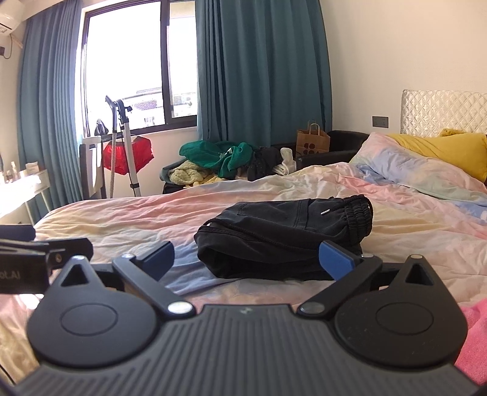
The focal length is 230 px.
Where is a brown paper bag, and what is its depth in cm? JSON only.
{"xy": [312, 140], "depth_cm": 181.1}
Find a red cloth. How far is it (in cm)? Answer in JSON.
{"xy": [141, 146], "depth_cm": 145.6}
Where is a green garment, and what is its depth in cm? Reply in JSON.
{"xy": [222, 157], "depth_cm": 164.0}
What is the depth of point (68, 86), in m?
1.355
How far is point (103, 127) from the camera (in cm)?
175.7
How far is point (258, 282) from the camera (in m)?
0.380
